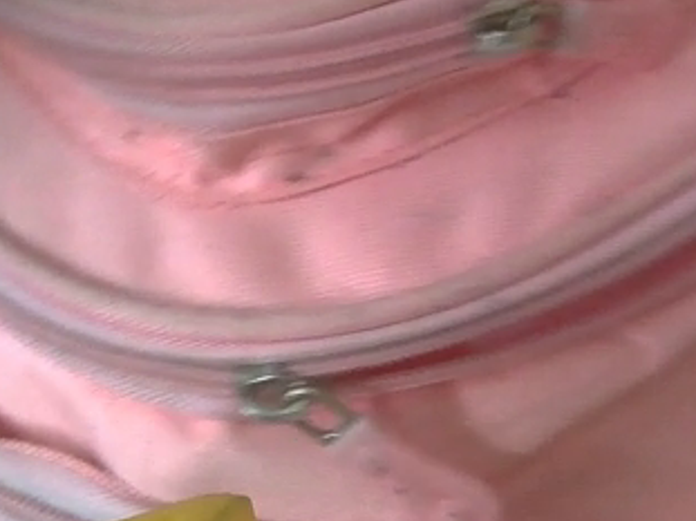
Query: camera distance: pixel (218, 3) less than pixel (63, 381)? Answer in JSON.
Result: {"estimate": true}
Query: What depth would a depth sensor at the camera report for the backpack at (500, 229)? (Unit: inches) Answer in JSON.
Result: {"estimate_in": 5}
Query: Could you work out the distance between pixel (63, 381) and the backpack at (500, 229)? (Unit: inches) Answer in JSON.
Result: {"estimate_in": 3}
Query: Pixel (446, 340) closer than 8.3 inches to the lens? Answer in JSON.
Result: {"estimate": true}
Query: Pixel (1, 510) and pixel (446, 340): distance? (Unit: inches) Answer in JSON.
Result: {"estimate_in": 3}
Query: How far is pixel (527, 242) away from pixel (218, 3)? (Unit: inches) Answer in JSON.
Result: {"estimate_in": 2}
